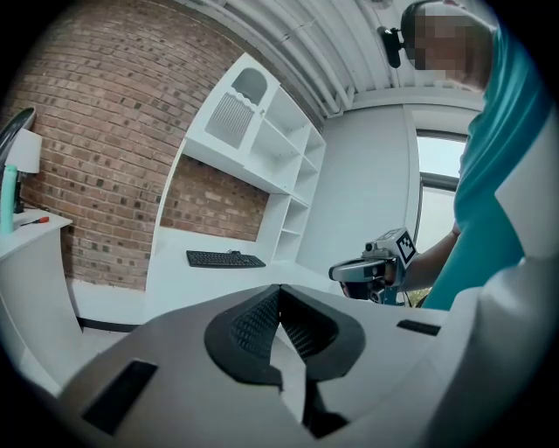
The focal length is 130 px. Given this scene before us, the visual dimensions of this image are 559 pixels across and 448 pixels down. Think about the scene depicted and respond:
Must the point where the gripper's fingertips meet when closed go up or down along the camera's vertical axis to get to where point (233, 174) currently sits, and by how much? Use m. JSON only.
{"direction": "up", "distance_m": 0.365}

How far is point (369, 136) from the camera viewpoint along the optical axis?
1179 mm

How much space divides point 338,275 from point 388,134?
1.763 meters

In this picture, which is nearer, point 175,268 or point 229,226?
point 175,268

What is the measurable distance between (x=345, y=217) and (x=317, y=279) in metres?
0.725

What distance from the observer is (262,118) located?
60.3cm

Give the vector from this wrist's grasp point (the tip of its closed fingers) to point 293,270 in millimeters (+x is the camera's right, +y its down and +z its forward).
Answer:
(94, 283, 779)

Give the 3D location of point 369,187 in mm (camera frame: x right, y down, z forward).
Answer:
(905, -352, 1145)

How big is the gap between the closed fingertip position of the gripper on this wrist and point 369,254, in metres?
0.255

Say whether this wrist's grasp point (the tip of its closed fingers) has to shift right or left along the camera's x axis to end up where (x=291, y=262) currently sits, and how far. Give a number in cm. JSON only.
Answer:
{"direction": "right", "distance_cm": 10.2}

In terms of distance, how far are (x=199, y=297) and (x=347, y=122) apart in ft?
7.170

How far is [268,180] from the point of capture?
2.477ft

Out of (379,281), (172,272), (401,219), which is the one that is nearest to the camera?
(379,281)

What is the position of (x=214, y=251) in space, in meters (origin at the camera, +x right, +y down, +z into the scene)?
(-0.409, 0.184, 0.785)

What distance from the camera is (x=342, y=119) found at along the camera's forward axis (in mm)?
1420

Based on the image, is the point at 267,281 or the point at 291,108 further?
the point at 291,108

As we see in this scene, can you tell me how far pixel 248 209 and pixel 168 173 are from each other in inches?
24.23

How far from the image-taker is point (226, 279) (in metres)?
0.503

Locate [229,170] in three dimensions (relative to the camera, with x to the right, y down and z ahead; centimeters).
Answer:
(-29.1, -31.2, 72.4)

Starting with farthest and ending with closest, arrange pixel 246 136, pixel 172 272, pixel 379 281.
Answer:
pixel 246 136, pixel 172 272, pixel 379 281

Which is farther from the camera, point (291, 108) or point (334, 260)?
point (334, 260)

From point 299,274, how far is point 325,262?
0.560 meters

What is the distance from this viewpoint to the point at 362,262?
0.755 feet

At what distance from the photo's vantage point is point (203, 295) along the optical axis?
0.354 m

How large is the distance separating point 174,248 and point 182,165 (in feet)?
1.562

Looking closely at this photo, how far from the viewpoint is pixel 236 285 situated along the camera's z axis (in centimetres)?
48.6

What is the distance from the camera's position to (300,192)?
45.86 inches
